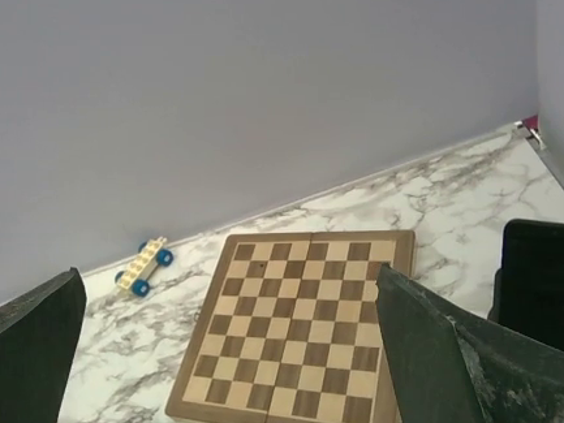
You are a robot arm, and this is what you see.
Question: Looking at this frame, how far are the fingertips from the dark phone at x=539, y=289?
Answer: 43.3 centimetres

